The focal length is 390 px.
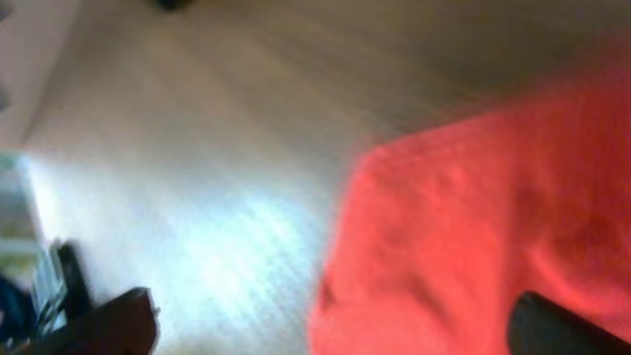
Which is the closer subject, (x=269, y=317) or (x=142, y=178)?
(x=269, y=317)

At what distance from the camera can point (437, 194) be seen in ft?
0.630

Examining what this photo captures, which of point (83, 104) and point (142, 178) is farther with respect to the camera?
point (83, 104)

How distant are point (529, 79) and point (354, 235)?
4.67 inches

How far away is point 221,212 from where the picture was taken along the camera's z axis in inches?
11.70

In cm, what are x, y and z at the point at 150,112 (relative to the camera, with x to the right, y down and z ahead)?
(-16.6, -6.7, 39.9)

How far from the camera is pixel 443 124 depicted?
19.7cm

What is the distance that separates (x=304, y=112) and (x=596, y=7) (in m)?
0.168

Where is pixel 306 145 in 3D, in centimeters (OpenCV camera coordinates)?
(-0.5, -2.1, 25.5)

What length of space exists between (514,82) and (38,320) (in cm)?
48.7

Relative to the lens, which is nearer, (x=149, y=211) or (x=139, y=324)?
(x=139, y=324)

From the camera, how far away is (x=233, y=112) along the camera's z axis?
31.2 centimetres

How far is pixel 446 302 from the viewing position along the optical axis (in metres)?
0.181

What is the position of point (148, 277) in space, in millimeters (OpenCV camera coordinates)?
(-144, 87, 345)

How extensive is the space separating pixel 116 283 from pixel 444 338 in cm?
31.6

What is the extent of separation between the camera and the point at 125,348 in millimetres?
84

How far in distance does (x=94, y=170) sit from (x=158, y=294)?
0.208 meters

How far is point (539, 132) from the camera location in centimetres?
16.8

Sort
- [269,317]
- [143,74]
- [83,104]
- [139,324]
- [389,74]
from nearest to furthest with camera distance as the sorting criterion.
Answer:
[139,324] < [389,74] < [269,317] < [143,74] < [83,104]

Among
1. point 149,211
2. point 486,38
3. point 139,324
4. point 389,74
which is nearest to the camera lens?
point 139,324

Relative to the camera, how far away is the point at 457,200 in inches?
7.30

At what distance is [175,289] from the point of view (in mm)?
316

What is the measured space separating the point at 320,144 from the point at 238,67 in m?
0.118
